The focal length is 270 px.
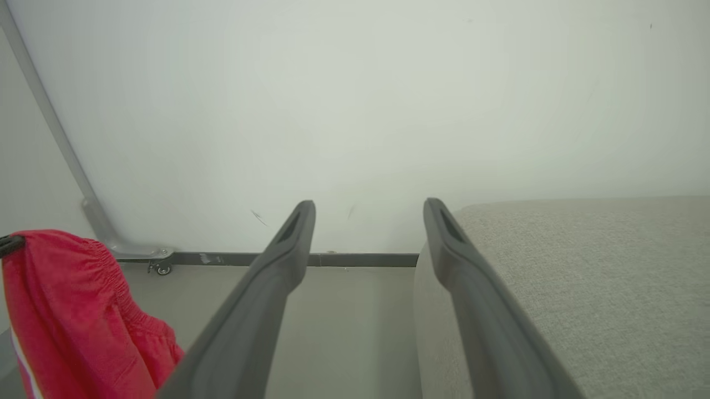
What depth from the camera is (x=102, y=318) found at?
0.762ft

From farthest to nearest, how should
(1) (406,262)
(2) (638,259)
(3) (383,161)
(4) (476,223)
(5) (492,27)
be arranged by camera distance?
(1) (406,262)
(3) (383,161)
(5) (492,27)
(4) (476,223)
(2) (638,259)

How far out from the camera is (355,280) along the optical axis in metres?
0.80

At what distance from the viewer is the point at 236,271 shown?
859 mm

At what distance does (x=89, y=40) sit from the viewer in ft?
1.88

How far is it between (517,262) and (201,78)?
2.340ft

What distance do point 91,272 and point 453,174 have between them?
66.9 centimetres

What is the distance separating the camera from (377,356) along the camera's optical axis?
0.60m

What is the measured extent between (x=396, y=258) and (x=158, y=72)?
2.510 feet

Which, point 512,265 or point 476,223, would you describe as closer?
point 512,265

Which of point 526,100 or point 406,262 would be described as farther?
point 406,262

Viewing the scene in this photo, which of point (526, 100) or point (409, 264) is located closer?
point (526, 100)

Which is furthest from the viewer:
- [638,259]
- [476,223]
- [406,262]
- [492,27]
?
[406,262]

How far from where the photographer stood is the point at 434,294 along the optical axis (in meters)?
0.35

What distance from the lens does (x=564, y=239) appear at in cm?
30.8

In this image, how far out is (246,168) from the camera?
2.335 feet

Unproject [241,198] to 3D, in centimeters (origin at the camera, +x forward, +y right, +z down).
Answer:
(76.1, -32.4, -6.1)

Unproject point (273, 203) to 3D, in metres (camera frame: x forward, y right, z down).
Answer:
(0.760, -0.232, -0.047)

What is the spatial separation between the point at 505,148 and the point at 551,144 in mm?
102

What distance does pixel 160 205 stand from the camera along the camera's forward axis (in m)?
0.79

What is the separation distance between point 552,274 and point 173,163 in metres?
0.84

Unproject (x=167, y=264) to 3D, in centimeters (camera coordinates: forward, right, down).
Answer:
(84.5, -59.7, 13.9)

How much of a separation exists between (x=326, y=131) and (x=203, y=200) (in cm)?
41.9
